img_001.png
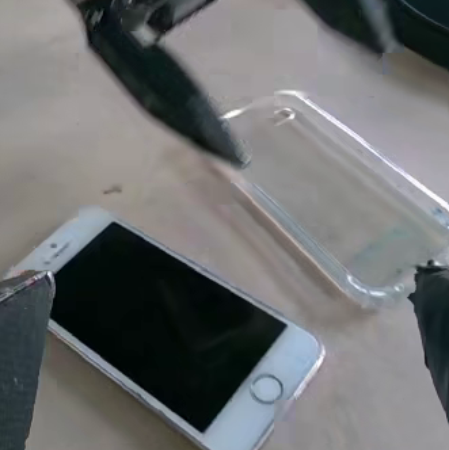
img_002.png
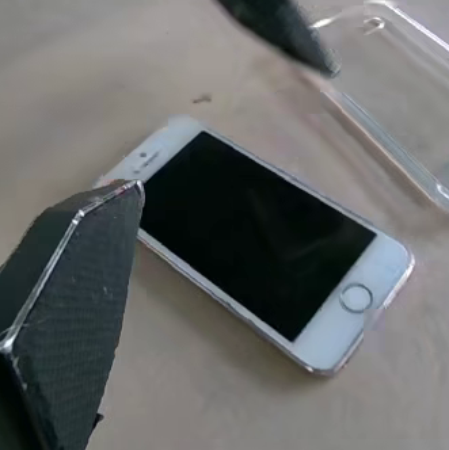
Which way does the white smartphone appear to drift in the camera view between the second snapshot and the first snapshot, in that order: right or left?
left
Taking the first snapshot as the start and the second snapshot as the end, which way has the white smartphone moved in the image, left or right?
right
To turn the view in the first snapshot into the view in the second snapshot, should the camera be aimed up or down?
down
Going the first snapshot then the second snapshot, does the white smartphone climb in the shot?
yes
